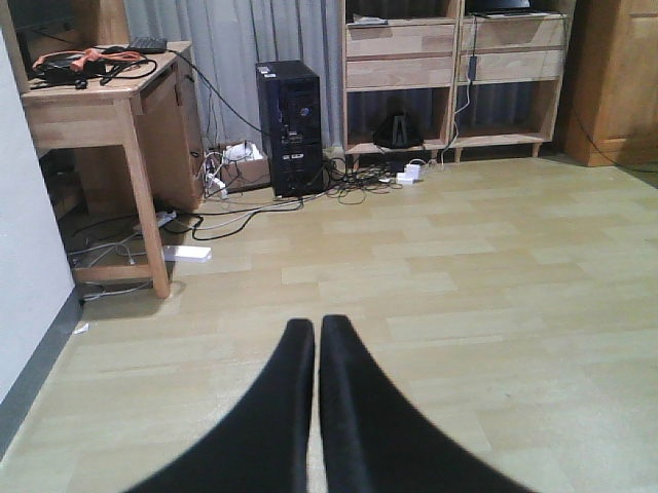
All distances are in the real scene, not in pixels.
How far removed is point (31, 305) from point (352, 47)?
1.883 m

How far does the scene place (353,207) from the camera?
2420 millimetres

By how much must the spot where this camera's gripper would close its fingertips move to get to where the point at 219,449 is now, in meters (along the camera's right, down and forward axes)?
(-0.013, -0.001, -0.054)

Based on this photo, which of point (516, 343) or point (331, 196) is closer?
point (516, 343)

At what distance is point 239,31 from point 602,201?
2.074 meters

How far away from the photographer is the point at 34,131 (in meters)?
1.506

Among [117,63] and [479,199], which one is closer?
[117,63]

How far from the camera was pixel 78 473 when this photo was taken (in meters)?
1.158

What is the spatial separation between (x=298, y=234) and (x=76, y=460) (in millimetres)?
1211

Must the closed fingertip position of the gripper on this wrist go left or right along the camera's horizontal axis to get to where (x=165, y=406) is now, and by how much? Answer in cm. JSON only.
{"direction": "left", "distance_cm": 39.9}

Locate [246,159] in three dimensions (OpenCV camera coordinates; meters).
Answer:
(-0.369, -0.331, 2.616)

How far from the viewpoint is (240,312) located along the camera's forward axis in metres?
1.691

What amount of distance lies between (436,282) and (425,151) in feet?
4.269

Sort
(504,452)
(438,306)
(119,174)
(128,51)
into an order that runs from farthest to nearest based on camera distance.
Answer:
(119,174), (128,51), (438,306), (504,452)

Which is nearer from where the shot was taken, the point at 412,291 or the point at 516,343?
the point at 516,343

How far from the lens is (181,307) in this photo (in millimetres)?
1729

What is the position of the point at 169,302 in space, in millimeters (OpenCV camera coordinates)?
(-513, 272, 1757)

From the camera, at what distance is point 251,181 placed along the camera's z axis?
8.641 ft

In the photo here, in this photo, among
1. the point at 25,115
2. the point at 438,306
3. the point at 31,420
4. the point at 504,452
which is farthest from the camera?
the point at 438,306

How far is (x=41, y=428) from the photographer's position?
127.8 cm

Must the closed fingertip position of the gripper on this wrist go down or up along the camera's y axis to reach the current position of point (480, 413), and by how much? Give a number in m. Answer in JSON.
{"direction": "down", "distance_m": 0.442}

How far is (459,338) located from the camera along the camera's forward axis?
1.533 meters

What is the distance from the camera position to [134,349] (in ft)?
5.048

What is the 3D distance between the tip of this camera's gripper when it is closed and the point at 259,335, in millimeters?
1503

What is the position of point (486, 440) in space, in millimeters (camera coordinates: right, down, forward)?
(395, 508, 1199)

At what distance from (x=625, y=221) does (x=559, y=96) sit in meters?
0.914

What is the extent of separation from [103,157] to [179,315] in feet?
3.364
